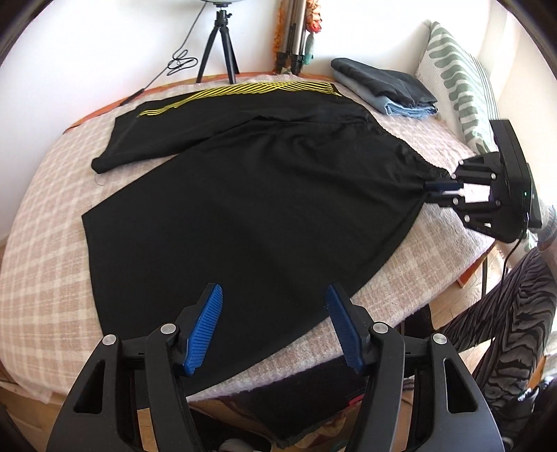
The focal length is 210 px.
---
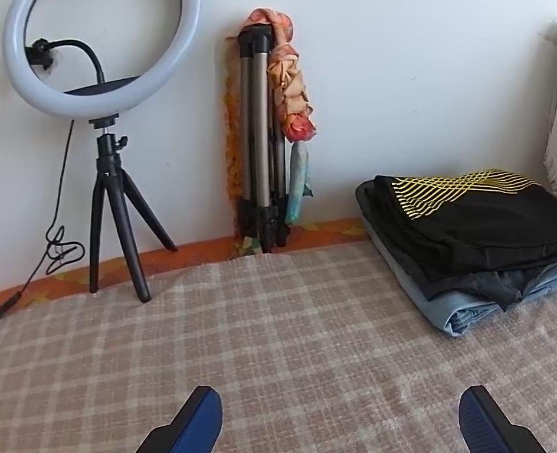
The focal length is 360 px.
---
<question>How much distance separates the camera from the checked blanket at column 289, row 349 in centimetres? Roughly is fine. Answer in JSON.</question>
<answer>{"answer_cm": 33}</answer>
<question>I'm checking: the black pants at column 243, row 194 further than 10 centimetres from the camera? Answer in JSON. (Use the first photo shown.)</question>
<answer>{"answer": true}</answer>
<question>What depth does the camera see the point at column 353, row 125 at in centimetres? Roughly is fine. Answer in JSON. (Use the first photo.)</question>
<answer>{"answer_cm": 31}</answer>
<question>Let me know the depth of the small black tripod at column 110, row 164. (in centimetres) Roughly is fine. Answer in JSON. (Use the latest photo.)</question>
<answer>{"answer_cm": 41}</answer>
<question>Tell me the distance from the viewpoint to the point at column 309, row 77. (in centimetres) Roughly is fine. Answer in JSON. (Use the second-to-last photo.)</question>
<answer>{"answer_cm": 51}</answer>
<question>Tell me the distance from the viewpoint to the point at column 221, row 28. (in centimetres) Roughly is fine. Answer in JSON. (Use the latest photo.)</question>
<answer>{"answer_cm": 43}</answer>
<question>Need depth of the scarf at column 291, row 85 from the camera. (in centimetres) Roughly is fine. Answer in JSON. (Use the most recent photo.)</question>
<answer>{"answer_cm": 42}</answer>
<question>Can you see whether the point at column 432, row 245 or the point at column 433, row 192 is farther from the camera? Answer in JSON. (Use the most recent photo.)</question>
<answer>{"answer": "point at column 433, row 192"}</answer>
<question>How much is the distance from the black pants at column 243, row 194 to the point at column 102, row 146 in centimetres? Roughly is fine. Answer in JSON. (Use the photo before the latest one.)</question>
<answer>{"answer_cm": 29}</answer>
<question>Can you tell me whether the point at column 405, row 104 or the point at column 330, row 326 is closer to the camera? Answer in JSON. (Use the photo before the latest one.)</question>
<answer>{"answer": "point at column 330, row 326"}</answer>
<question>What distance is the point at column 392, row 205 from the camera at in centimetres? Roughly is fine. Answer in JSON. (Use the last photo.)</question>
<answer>{"answer_cm": 44}</answer>
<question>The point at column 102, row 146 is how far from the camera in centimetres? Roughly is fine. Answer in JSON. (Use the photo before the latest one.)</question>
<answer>{"answer_cm": 26}</answer>
